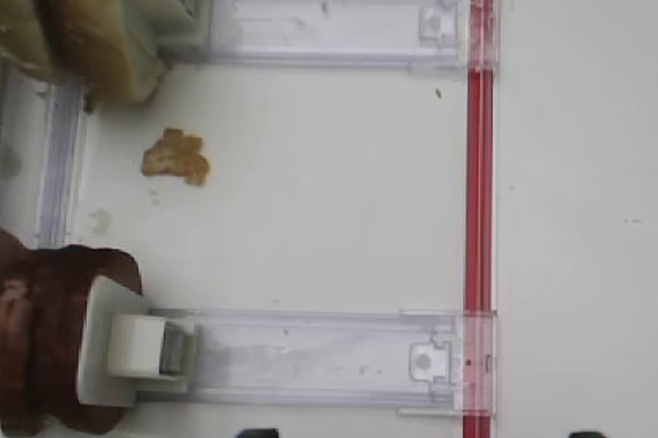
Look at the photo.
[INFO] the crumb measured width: 2.4 cm
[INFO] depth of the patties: 23.2 cm
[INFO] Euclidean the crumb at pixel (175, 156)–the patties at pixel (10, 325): 9.7 cm
